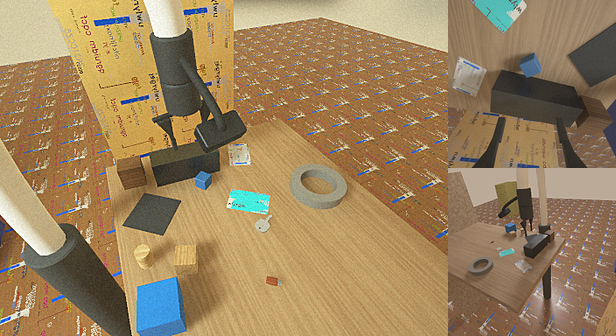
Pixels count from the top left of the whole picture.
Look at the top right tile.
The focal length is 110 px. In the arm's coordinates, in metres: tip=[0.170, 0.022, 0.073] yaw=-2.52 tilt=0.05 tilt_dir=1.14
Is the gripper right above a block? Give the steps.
Block: at (534, 99)
Where the gripper would land: (533, 75)
Gap right in the image ≈ 0.005 m
Gap up in the image ≈ -0.006 m
Image right, in the arm's axes = (cos(yaw), sin(yaw)) = (cos(-2.52), sin(-2.52)) = (-0.813, -0.582)
Image up, in the arm's axes = (-sin(yaw), cos(yaw)) = (0.582, -0.813)
Move = gap right · image right + gap up · image up = 0.005 · (-0.813, -0.582) + (-0.006) · (0.582, -0.813) = (-0.008, 0.002) m
Goal = tip + move = (0.170, 0.022) + (-0.008, 0.002) = (0.162, 0.024) m
Length of the move = √((-0.008)² + 0.002²) = 0.008 m
Lined up (within 0.02 m)? 0.008 < 0.02, so yes
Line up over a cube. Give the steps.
Cube: at (530, 65)
Where the gripper would land: (533, 75)
Gap right in the image ≈ -0.005 m
Gap up in the image ≈ 0.034 m
Image right, in the arm's axes = (cos(yaw), sin(yaw)) = (cos(-2.52), sin(-2.52)) = (-0.813, -0.582)
Image up, in the arm's axes = (-sin(yaw), cos(yaw)) = (0.582, -0.813)
Move = gap right · image right + gap up · image up = -0.005 · (-0.813, -0.582) + 0.034 · (0.582, -0.813) = (0.024, -0.025) m
Goal = tip + move = (0.170, 0.022) + (0.024, -0.025) = (0.194, -0.003) m
Length of the move = √(0.024² + (-0.025)²) = 0.035 m
Lined up already (within 0.02 m)? 0.035 ≥ 0.02, so no
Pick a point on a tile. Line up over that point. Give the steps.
Tile: at (597, 57)
Where the gripper would land: (533, 75)
Gap right in the image ≈ 0.109 m
Gap up in the image ≈ 0.042 m
Image right, in the arm's axes = (cos(yaw), sin(yaw)) = (cos(-2.52), sin(-2.52)) = (-0.813, -0.582)
Image up, in the arm's axes = (-sin(yaw), cos(yaw)) = (0.582, -0.813)
Move = gap right · image right + gap up · image up = 0.109 · (-0.813, -0.582) + 0.042 · (0.582, -0.813) = (-0.064, -0.098) m
Goal = tip + move = (0.170, 0.022) + (-0.064, -0.098) = (0.106, -0.076) m
Length of the move = √((-0.064)² + (-0.098)²) = 0.117 m
Lined up already (within 0.02 m)? 0.117 ≥ 0.02, so no
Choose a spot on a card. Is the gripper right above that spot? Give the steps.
Card: at (468, 76)
Where the gripper would land: (533, 75)
Gap right in the image ≈ -0.134 m
Gap up in the image ≈ -0.010 m
Image right, in the arm's axes = (cos(yaw), sin(yaw)) = (cos(-2.52), sin(-2.52)) = (-0.813, -0.582)
Image up, in the arm's axes = (-sin(yaw), cos(yaw)) = (0.582, -0.813)
Move = gap right · image right + gap up · image up = -0.134 · (-0.813, -0.582) + (-0.010) · (0.582, -0.813) = (0.103, 0.086) m
Goal = tip + move = (0.170, 0.022) + (0.103, 0.086) = (0.273, 0.108) m
Length of the move = √(0.103² + 0.086²) = 0.134 m
Lined up (within 0.02 m)? 0.134 ≥ 0.02, so no
